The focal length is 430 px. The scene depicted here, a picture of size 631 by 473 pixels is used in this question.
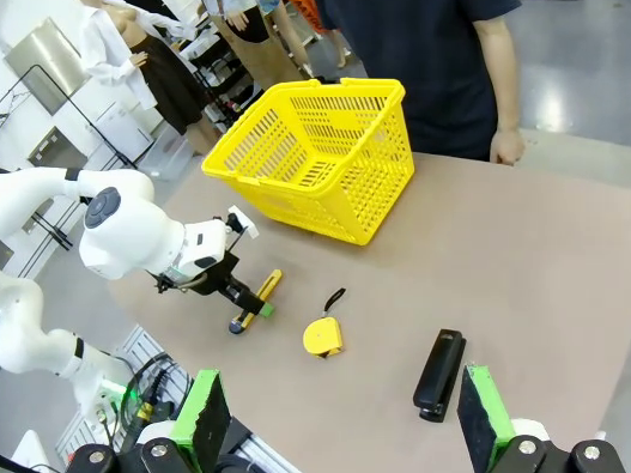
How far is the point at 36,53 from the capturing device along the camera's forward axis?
316.9 centimetres

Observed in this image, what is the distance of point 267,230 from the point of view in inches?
36.01

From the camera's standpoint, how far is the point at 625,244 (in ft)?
1.672

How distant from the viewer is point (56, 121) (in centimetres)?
349.0

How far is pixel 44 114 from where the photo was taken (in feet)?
11.108

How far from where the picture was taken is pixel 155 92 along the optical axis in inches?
86.73

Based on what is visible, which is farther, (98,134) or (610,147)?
(98,134)

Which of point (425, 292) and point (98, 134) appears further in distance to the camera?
point (98, 134)

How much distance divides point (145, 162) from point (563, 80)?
3465 mm

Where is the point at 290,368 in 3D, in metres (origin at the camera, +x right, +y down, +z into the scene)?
(-0.041, 0.210, 0.674)

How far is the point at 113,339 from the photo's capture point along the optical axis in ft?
8.223

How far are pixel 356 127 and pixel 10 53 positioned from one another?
3.876 metres

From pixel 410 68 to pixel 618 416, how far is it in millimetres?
1213

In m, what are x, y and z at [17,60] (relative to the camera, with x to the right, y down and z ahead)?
(-2.731, -1.595, 3.068)

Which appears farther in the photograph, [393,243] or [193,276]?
[393,243]

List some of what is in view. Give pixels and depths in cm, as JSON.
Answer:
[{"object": "black stapler", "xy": [438, 373], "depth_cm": 50.3}, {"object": "yellow basket", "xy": [314, 153], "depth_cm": 96.8}, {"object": "yellow tape measure", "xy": [321, 334], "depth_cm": 65.5}]

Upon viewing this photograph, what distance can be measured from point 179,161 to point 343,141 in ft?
9.718

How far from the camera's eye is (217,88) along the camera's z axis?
3046 mm
